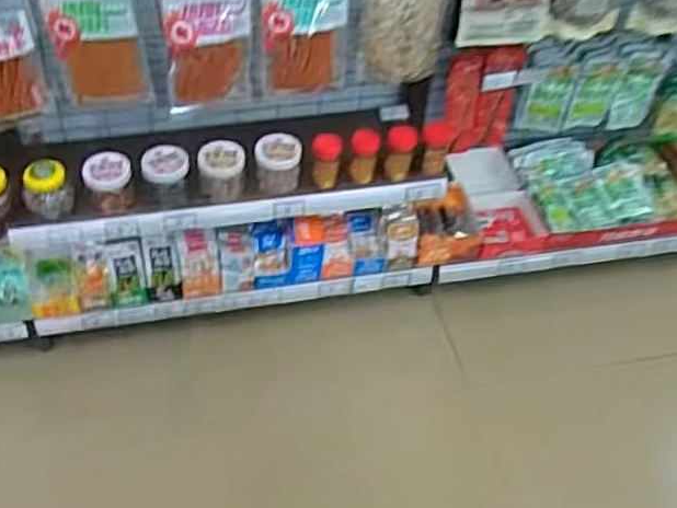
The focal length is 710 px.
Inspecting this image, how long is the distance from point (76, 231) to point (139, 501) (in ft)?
1.814

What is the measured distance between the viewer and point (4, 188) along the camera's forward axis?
4.189ft

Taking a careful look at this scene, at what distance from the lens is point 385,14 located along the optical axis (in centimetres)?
129.2

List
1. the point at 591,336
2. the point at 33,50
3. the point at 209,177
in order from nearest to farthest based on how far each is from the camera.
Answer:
the point at 33,50 → the point at 209,177 → the point at 591,336

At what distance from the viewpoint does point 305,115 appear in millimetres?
1608

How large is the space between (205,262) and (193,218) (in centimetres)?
10.2

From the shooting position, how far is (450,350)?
1.714 m

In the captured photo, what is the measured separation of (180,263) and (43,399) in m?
0.453

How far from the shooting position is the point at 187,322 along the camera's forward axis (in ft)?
5.077

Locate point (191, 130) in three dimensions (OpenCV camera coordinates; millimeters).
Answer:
(-314, -262, 1506)

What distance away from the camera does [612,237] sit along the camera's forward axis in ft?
5.625

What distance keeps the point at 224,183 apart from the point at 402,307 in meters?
0.569

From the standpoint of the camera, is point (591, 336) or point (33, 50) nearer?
point (33, 50)

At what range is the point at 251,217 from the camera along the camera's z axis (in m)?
1.424

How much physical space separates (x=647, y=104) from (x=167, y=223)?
1.105 meters

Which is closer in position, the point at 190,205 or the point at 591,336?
the point at 190,205

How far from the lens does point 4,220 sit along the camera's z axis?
129.5cm

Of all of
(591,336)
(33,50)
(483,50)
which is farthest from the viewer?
(591,336)

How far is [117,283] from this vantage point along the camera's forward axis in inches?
56.64

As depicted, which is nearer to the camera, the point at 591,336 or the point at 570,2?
the point at 570,2

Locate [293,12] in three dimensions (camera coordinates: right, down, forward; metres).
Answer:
(-0.080, -0.415, 1.247)

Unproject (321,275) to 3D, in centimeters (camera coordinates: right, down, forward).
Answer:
(-3.8, 4.6, 154.3)

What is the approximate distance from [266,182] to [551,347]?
0.936m
